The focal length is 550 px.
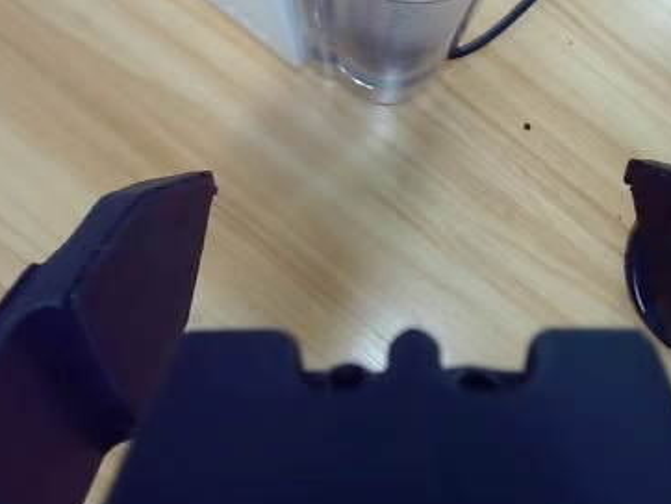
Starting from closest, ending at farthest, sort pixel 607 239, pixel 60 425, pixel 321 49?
1. pixel 60 425
2. pixel 321 49
3. pixel 607 239

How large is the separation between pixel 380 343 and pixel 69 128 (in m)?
0.219

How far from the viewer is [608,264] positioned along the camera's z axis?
33.2 centimetres

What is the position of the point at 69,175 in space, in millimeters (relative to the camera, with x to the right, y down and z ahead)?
(-150, -45, 335)

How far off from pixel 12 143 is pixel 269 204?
14.8cm

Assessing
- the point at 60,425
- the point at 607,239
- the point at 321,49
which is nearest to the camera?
the point at 60,425

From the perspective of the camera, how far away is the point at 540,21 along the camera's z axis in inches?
13.13

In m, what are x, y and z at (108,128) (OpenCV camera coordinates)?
(-0.131, -0.072, 0.335)

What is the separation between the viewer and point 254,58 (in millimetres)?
336

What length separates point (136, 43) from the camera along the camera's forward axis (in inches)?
13.22

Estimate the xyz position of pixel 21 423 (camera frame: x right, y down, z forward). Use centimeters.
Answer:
(-3.7, 2.0, 7.4)

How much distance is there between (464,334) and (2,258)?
265 millimetres

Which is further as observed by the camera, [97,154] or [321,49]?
[97,154]

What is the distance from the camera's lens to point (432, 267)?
0.333 meters

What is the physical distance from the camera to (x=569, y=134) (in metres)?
0.333

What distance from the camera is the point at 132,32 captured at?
33.6 centimetres

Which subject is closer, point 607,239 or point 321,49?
point 321,49

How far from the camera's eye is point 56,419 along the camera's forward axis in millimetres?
80

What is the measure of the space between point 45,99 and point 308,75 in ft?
0.494

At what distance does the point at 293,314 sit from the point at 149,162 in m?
0.122

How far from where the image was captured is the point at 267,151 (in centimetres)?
33.5

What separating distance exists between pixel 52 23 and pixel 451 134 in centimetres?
24.4
